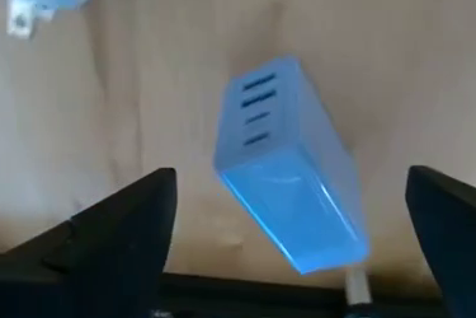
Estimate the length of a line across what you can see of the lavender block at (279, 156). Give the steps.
Real size ≈ 6.9 cm
Endpoints: (237, 76), (338, 267)
Size in pixels = √((338 − 237)² + (267 − 76)²) = 216 px
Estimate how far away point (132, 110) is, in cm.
15.5
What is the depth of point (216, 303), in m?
0.21
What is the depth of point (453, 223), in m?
0.09
